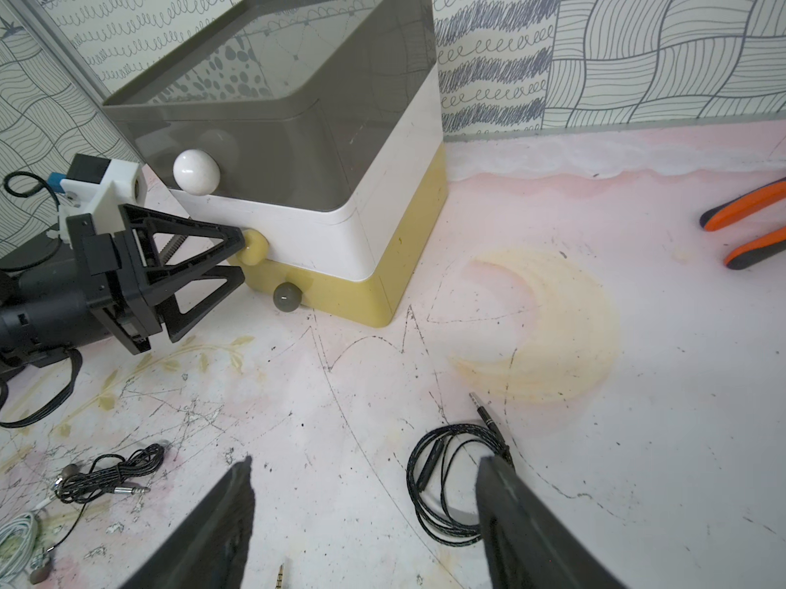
end effector advance needed to reach the dark grey knob @ (287, 295)	22.8 cm
the dark grey knob @ (287, 295) left or right of hand	left
forward distance from the gripper tips along the tool axis to the mustard-yellow tier	19.8 cm
